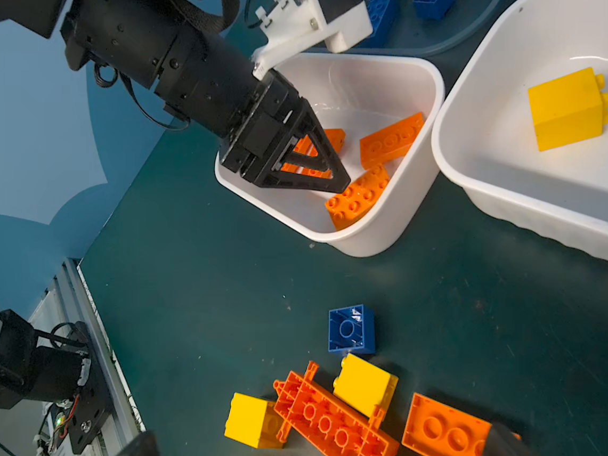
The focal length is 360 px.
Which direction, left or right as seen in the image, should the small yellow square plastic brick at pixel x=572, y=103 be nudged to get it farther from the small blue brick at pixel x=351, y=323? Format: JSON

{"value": "right"}

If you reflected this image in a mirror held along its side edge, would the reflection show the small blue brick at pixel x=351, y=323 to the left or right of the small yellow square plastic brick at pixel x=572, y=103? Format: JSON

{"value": "right"}

